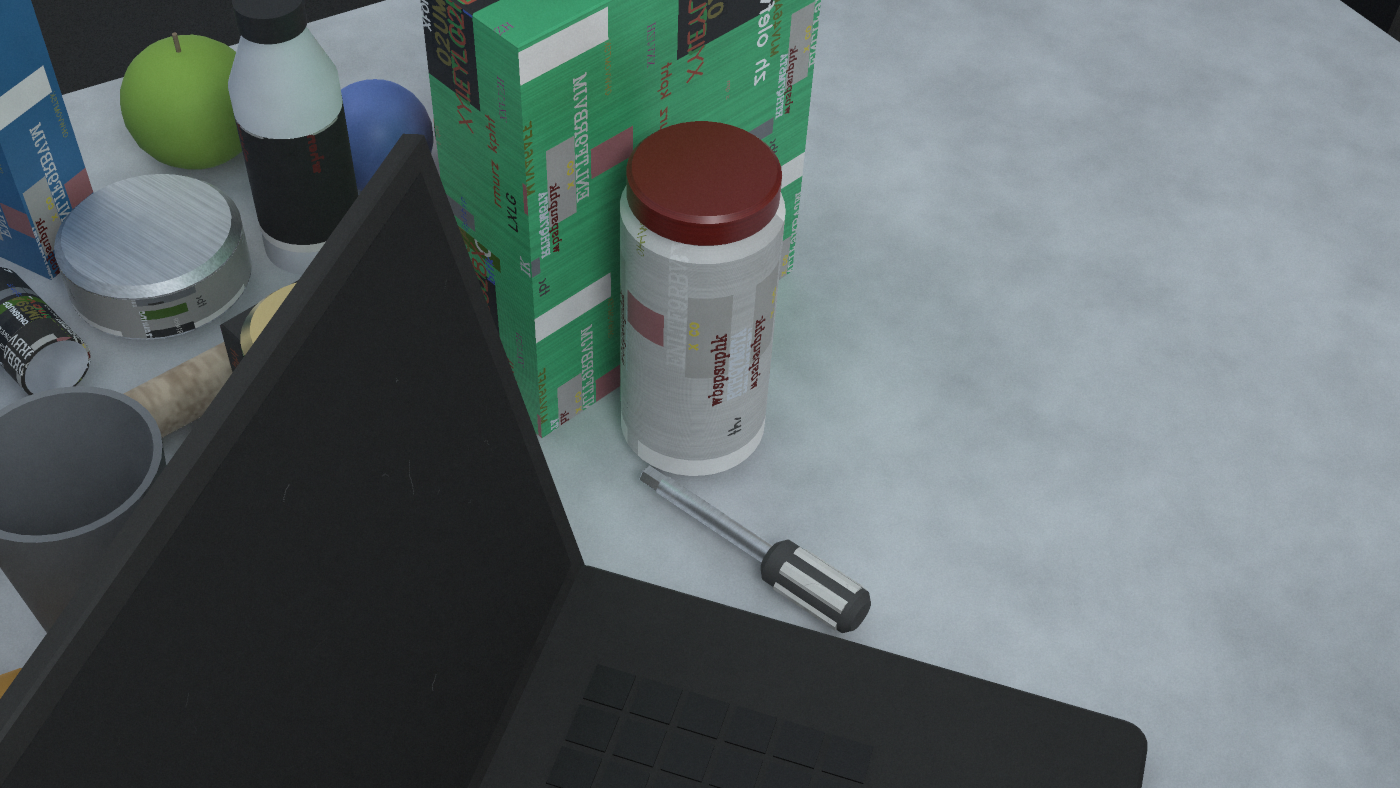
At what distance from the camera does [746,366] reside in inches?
25.92

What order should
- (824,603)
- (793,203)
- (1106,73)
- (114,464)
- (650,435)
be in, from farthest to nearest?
(1106,73) → (793,203) → (650,435) → (824,603) → (114,464)

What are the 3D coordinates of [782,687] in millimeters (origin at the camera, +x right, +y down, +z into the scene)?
(32, 114, 624)

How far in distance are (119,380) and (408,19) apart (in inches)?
11.78

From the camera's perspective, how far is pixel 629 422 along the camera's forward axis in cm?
69.9

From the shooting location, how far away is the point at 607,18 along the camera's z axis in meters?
0.59

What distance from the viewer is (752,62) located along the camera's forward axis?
668 millimetres

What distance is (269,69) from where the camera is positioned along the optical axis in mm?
701

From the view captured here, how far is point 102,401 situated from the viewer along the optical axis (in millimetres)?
584

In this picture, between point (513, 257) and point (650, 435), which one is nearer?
point (513, 257)

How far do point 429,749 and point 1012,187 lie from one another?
45.2 cm

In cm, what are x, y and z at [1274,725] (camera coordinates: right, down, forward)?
(22.6, 13.1, 63.4)

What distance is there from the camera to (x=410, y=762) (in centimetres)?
54.2

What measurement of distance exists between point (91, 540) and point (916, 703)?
0.31m

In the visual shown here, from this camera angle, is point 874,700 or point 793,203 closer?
point 874,700

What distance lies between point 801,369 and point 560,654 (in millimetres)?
195

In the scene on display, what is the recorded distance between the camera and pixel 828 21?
3.076ft

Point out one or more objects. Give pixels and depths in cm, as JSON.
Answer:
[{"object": "bottle", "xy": [290, 130], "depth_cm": 71.8}, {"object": "screwdriver", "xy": [778, 561], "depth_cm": 65.5}]
